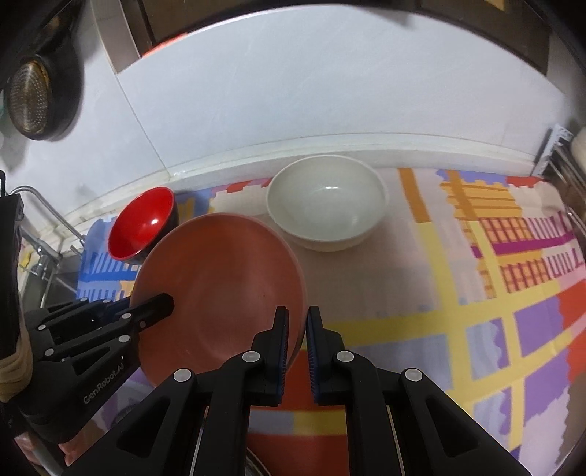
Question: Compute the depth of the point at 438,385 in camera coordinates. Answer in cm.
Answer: approx. 14.9 cm

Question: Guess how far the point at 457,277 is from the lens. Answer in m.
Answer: approx. 0.200 m

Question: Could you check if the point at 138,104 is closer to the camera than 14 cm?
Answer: no

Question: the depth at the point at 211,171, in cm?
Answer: approx. 29.0 cm

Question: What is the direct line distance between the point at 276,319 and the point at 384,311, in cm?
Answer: approx. 14.1 cm

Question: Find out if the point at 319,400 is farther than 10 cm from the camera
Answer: no

